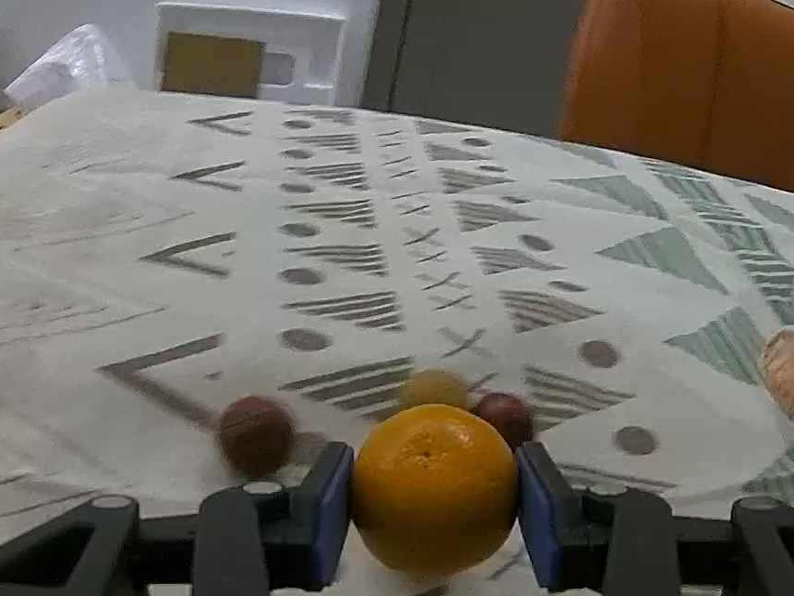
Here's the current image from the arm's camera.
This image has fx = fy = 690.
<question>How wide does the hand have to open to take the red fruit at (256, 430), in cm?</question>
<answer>Close to 2.4 cm.</answer>
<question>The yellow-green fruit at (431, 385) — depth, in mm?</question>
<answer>Around 234 mm.</answer>
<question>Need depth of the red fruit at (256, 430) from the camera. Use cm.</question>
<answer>Around 20.3 cm.</answer>
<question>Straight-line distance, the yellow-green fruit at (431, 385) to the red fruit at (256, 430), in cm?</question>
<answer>roughly 6.2 cm</answer>
